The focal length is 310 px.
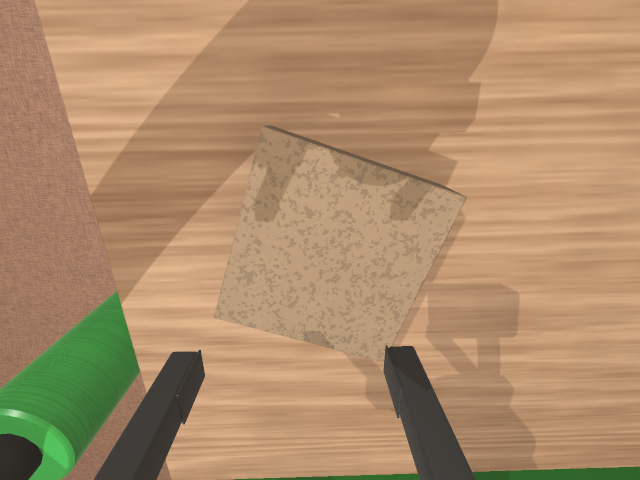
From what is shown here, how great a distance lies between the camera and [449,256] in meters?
0.216

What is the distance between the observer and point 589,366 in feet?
0.831

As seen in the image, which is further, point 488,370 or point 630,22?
point 488,370

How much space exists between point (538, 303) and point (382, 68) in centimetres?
20.1

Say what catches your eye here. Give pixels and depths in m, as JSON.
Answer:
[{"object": "box", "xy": [331, 245], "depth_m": 0.172}]

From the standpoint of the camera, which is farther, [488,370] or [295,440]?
[295,440]

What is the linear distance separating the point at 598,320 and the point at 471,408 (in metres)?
0.122

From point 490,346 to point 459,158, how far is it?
0.152m

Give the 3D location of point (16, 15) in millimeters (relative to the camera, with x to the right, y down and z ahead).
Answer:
(-717, -530, 730)

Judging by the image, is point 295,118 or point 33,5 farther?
point 33,5

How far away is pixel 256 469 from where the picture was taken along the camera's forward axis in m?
0.291

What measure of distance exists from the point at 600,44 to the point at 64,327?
4.565 feet

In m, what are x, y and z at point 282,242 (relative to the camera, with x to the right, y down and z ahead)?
(-0.021, 0.001, 0.171)

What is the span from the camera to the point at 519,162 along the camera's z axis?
19.4 centimetres

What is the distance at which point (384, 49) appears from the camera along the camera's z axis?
0.172 meters

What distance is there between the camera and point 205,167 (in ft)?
0.631

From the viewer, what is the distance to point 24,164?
85.0 centimetres

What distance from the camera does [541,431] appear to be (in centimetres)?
27.9
